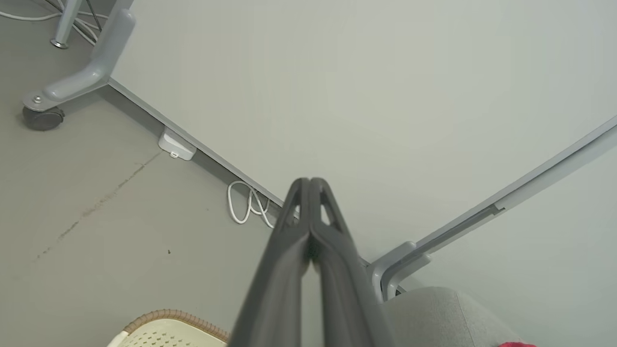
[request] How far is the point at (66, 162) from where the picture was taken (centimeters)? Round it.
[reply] 58
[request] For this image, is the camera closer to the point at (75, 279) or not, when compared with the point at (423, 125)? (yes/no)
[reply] Yes.
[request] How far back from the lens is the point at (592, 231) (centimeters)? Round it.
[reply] 81
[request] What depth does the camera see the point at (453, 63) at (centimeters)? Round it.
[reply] 61
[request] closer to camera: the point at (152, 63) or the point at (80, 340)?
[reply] point at (80, 340)
